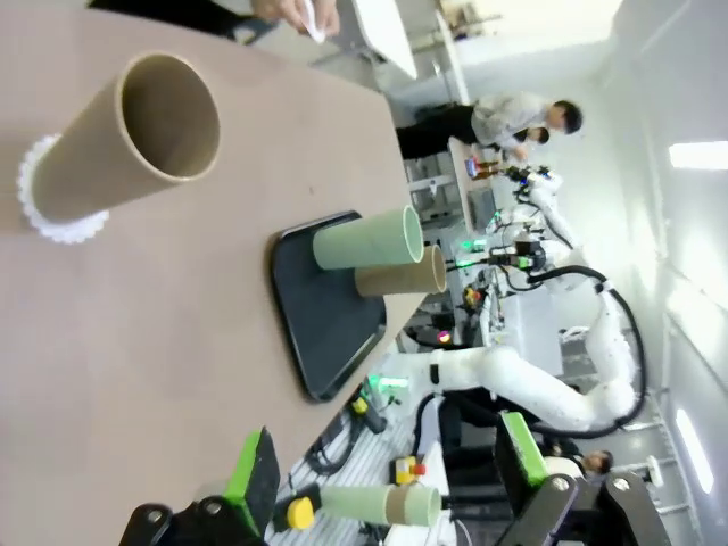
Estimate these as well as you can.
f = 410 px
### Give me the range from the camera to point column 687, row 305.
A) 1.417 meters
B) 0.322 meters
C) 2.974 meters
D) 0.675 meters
C) 2.974 meters

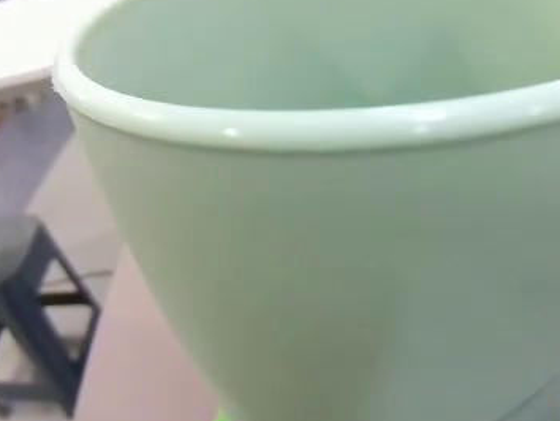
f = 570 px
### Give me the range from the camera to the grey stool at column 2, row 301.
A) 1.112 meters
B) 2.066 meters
A) 1.112 meters

